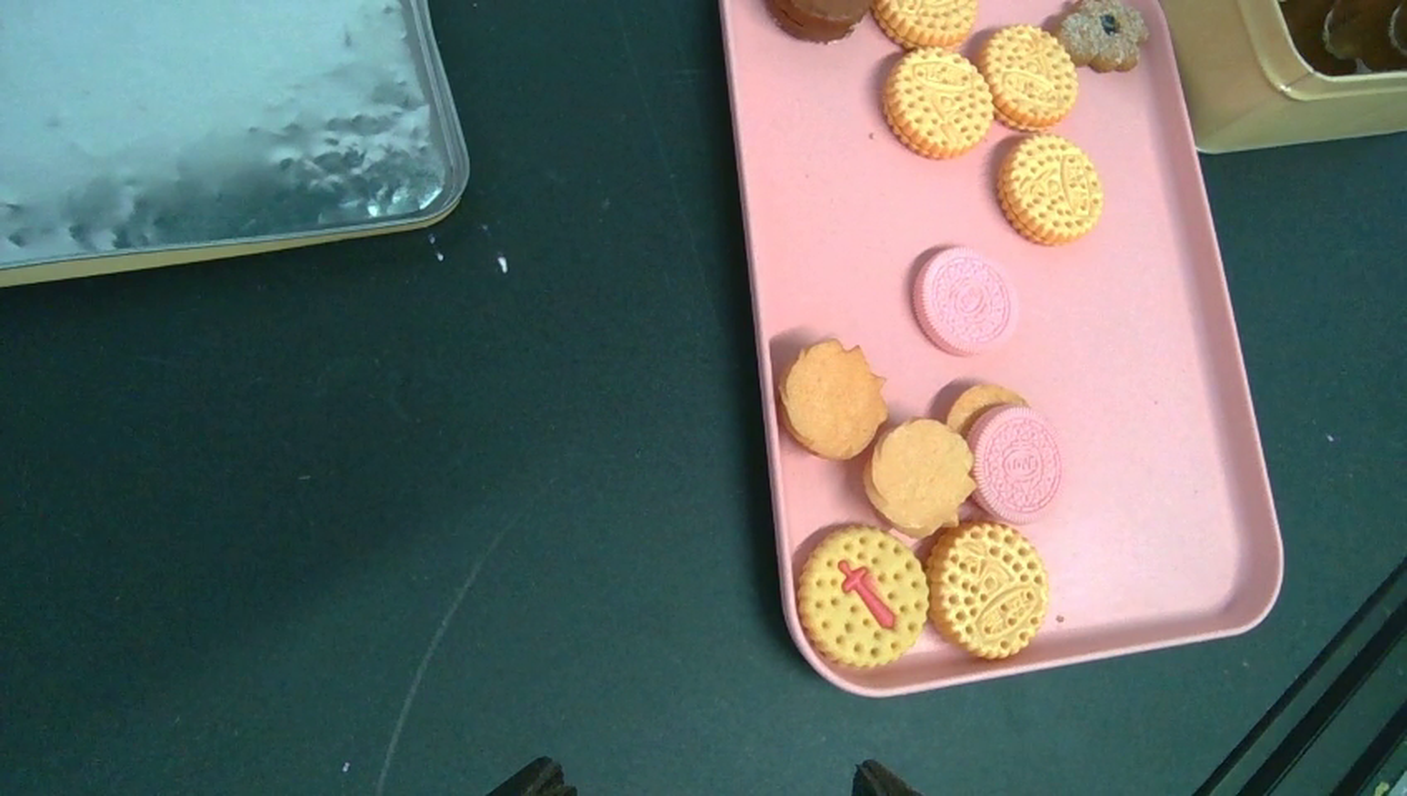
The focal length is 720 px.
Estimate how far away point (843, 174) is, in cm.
28.5
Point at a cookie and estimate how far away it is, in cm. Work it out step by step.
Position in the image: (939, 105)
Edges: (896, 62), (977, 143)
Span in pixels = sqrt((977 - 896)^2 + (143 - 62)^2) = 115 px
Physical span ≈ 4.6 cm
Depth = focal length * physical span / span in pixels = 720 * 4.6 / 115 = 28.8 cm
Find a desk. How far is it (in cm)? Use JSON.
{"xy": [332, 499], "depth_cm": 22.1}
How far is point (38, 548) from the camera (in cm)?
20.0
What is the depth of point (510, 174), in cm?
25.4
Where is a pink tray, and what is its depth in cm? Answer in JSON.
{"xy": [1162, 417], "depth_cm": 30.4}
